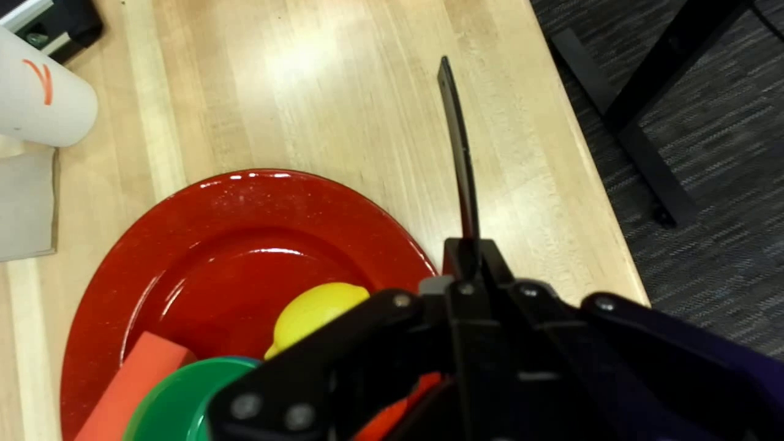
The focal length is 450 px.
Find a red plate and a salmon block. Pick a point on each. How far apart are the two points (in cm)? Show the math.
Red plate: at (275, 204), depth ≈ 29.5 cm
Salmon block: at (131, 386), depth ≈ 26.0 cm
Difference across the image ≈ 13.0 cm
Depth difference = 29.5 − 26.0 = 3.5 cm
Straight-line distance = √(difference across the image² + depth difference²) = √(13.0² + 3.5²) = 13.5 cm
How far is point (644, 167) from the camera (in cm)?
123.6
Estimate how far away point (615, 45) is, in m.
1.321
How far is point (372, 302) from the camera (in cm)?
11.8
